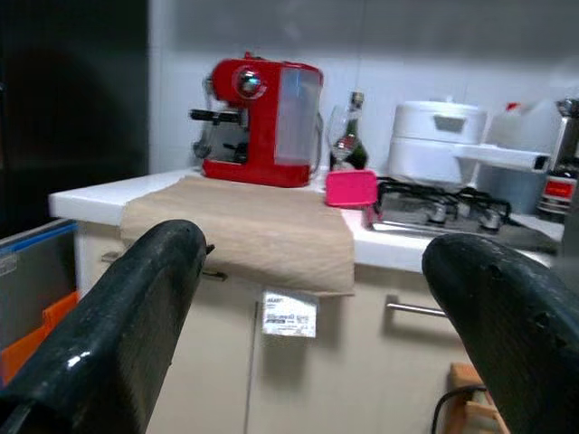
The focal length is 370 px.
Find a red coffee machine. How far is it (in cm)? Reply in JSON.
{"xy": [272, 97], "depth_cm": 76.6}
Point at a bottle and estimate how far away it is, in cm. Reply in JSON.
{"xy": [356, 160], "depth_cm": 84.8}
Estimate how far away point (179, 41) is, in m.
0.965
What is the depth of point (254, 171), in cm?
81.3
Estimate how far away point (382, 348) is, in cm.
50.0
